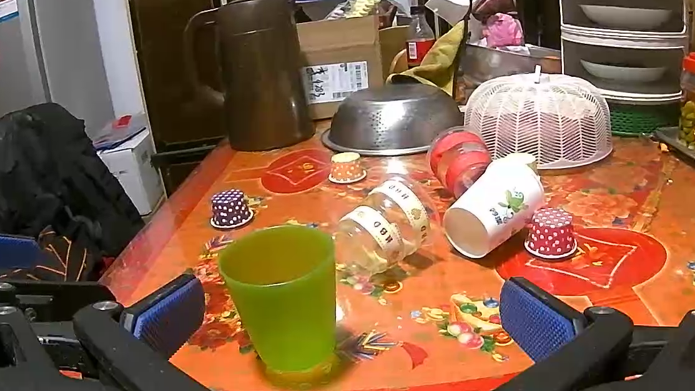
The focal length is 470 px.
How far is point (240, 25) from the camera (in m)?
0.745
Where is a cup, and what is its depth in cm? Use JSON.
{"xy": [281, 302], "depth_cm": 26.3}
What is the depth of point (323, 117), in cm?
94.0
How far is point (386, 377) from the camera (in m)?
0.293
